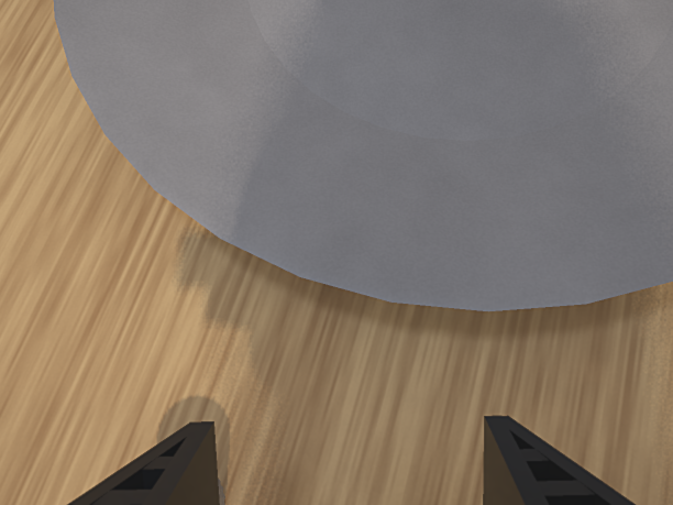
which way to nudge the arm for the plate at (436, 90), left or right Right.
The gripper should point straight at pixel (657, 492). How far must it move in each in-plane direction? 7.1 cm to the right, 3.3 cm down.
how far in front of the tool tip is pixel (657, 492), along the approach 4.0 cm.
Estimate depth: the plate at (436, 90). 17.0 cm.
I'd like to know the vertical offset, gripper frame, from my fingers' line to the plate at (436, 90). 6.3 cm up.
